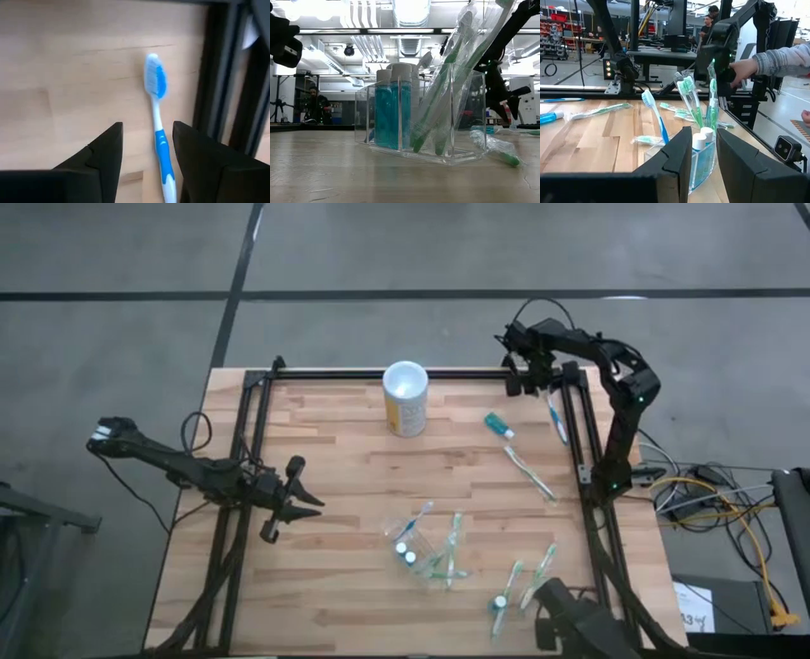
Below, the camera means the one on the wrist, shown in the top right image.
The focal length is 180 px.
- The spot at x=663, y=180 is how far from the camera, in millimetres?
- 41 millimetres.
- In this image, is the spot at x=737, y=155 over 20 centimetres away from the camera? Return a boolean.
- false
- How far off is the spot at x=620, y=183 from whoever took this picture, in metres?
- Estimated at 0.036 metres.
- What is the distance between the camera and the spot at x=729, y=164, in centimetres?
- It's roughly 8.0 centimetres from the lens.
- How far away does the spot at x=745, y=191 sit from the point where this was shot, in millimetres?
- Its depth is about 64 millimetres.
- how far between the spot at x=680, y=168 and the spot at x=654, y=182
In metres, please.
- roughly 0.028 metres
